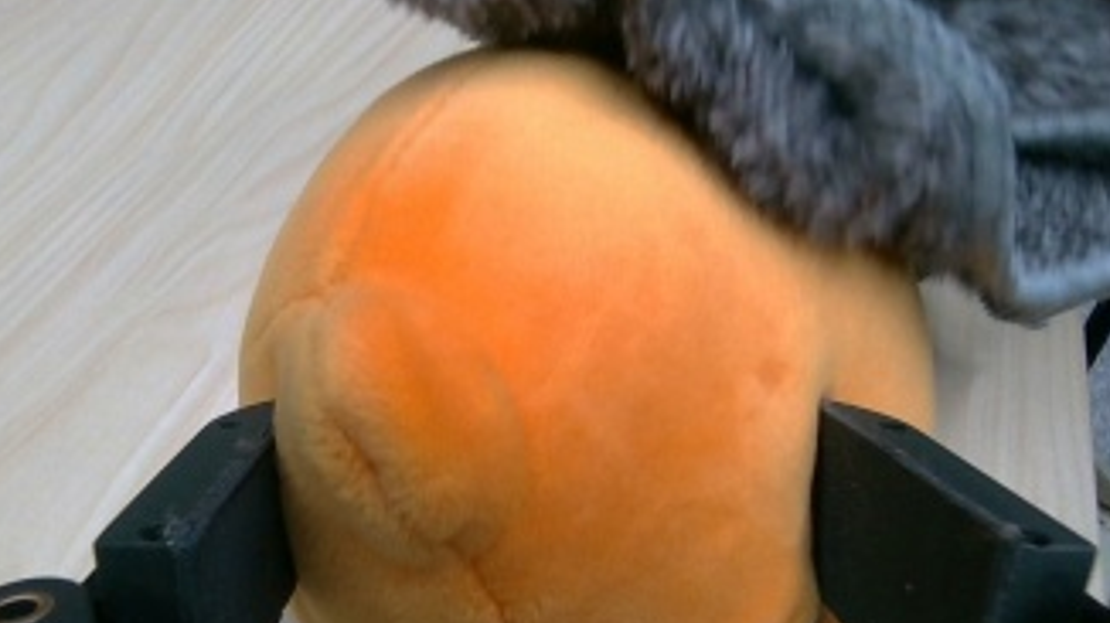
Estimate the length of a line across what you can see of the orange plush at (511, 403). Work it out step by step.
True size ≈ 8.0 cm
Edges: (276, 247), (825, 613)
Size in the image = √((825 - 276)² + (613 - 247)²) = 660 px
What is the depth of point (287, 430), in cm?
8.2
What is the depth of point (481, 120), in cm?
8.2
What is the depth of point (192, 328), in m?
0.216
